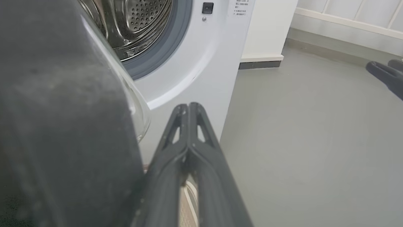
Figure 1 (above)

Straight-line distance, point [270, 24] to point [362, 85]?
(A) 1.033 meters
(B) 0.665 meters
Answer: (B) 0.665 meters
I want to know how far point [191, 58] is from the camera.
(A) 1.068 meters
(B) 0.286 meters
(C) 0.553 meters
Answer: (C) 0.553 meters
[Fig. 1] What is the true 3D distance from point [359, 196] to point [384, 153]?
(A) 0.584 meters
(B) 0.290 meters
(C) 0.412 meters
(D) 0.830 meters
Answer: (B) 0.290 meters
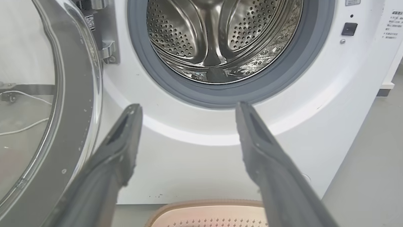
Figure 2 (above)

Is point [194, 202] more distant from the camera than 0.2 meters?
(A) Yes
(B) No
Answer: (A) Yes
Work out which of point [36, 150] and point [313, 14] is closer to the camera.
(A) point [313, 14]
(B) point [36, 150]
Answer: (B) point [36, 150]
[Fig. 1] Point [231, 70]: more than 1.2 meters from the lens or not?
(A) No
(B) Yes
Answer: (A) No
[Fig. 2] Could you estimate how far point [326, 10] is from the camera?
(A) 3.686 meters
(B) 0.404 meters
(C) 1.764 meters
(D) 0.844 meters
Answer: (B) 0.404 meters
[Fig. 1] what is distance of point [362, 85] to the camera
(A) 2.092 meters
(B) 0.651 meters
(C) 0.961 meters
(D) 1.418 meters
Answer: (D) 1.418 meters
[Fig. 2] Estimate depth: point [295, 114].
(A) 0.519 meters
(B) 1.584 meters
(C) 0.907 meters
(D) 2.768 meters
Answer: (A) 0.519 meters
